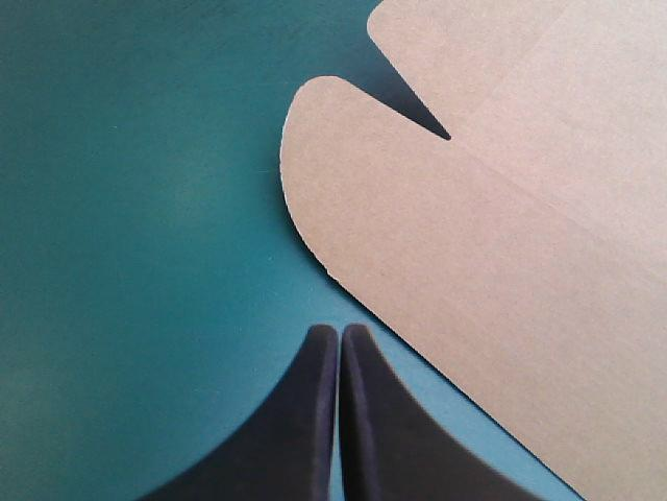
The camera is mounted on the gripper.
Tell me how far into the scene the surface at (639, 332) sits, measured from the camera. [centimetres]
25.0 centimetres.

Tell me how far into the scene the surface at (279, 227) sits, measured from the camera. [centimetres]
28.7 centimetres.

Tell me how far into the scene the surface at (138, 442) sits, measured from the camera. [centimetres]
22.5 centimetres.

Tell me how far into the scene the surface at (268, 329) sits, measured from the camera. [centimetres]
25.3 centimetres.

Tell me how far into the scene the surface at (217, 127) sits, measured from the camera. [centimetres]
33.1 centimetres.

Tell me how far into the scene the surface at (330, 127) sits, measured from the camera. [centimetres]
32.9 centimetres.

